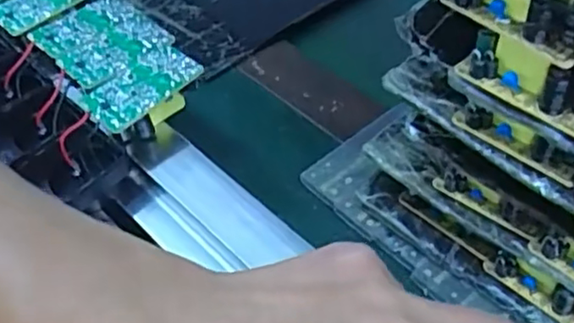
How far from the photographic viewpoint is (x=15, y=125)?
0.388 m

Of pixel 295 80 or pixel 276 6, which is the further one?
pixel 276 6

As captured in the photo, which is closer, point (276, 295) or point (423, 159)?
point (276, 295)

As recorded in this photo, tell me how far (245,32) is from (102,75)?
167mm

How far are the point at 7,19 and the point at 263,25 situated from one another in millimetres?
192

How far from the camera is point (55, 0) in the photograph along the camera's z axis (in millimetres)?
422

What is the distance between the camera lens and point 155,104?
353mm

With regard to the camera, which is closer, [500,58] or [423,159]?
[500,58]

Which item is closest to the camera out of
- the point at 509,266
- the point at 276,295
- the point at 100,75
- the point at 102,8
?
the point at 276,295

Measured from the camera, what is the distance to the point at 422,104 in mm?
317

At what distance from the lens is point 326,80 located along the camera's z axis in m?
0.470

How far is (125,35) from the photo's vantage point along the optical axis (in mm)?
400

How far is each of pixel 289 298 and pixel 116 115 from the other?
0.624 ft

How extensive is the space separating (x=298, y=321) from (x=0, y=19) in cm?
32.7

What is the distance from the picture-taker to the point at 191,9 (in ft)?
1.782

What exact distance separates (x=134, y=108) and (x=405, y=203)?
0.165 meters

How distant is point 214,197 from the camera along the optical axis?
14.70 inches

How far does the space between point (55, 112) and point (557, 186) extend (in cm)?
28.5

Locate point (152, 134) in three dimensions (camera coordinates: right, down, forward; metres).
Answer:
(-0.076, -0.015, 0.364)

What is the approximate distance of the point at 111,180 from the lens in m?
0.362

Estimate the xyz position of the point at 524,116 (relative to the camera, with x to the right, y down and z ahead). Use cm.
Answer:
(9.9, -1.9, 26.4)

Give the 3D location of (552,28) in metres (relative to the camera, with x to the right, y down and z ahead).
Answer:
(0.099, -0.050, 0.236)

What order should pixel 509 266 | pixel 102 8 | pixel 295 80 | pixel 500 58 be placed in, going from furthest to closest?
pixel 295 80 > pixel 102 8 > pixel 509 266 > pixel 500 58
